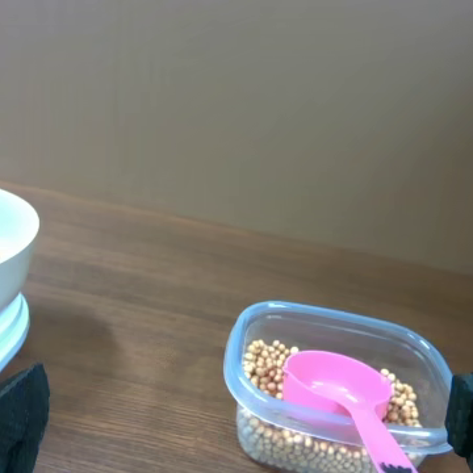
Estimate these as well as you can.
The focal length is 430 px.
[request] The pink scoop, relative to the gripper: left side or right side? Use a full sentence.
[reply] In the photo, the pink scoop is found to the right of the gripper.
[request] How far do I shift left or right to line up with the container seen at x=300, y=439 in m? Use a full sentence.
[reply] The lateral offset of the container seen at x=300, y=439 from the gripper fingertips is 0.027 m to the right.
